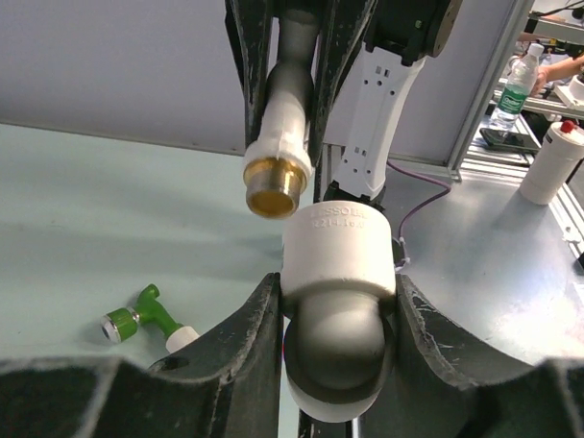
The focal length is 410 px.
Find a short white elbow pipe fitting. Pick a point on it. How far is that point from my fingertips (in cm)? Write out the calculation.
Where the fingertips would meet: pixel (343, 280), depth ≈ 14.9 cm
Short white elbow pipe fitting: pixel (337, 276), depth ≈ 11.6 cm
Ahead = object depth − fingertip depth = 11.6 − 14.9 = -3.3 cm
Right of the fingertips ≈ -0.1 cm
Down from the fingertips ≈ -0.5 cm
Straight-line distance = √(ahead² + right² + down²) = √((-3.3)² + (-0.1)² + (-0.5)²) = 3.3 cm
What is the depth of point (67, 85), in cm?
80.5
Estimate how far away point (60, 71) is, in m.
0.786
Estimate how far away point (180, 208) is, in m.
0.702
